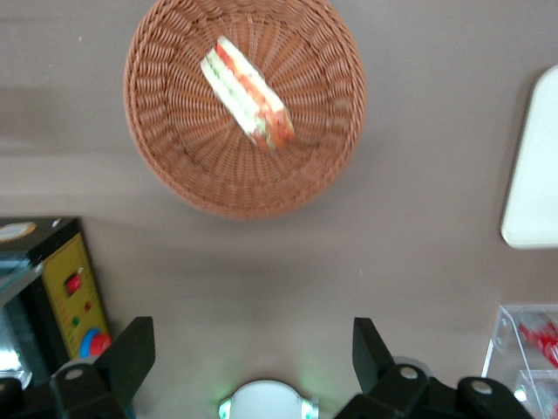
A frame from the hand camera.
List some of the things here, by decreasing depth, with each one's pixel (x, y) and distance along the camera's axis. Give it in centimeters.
- clear plastic box: [511, 360]; 62.8 cm
- white tray: [530, 220]; 52.5 cm
- black and yellow machine: [52, 315]; 45.6 cm
- brown wicker basket: [304, 50]; 42.6 cm
- wrapped sandwich: [260, 113]; 34.7 cm

